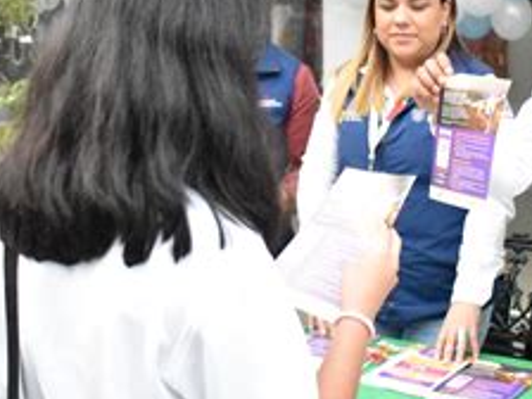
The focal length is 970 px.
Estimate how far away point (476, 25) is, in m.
5.086
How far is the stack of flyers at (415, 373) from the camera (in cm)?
198.9
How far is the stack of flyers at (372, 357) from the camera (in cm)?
211.3
